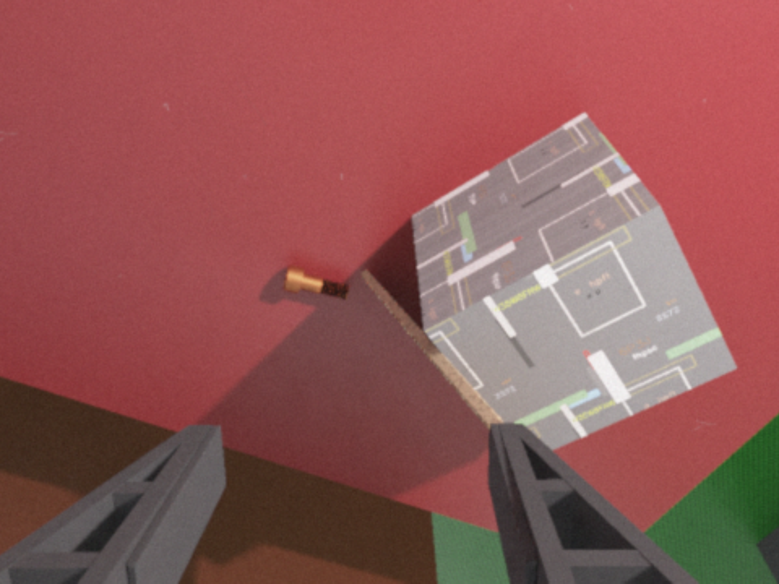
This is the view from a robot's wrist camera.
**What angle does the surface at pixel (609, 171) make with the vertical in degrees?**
0

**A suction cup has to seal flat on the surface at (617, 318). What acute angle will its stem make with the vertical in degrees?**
0

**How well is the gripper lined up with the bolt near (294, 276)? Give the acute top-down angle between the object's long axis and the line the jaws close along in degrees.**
19

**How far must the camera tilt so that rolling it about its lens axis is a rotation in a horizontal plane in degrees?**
34

